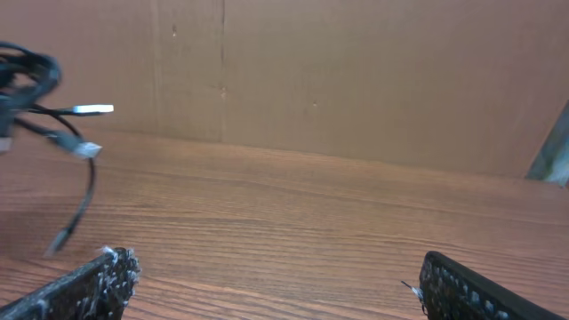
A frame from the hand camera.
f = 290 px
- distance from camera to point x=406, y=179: 0.56 meters
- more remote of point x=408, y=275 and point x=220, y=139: point x=220, y=139
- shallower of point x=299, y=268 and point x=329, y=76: point x=299, y=268
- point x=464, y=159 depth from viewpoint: 0.61 meters
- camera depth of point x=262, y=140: 0.64 meters
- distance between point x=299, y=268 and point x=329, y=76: 0.38 meters
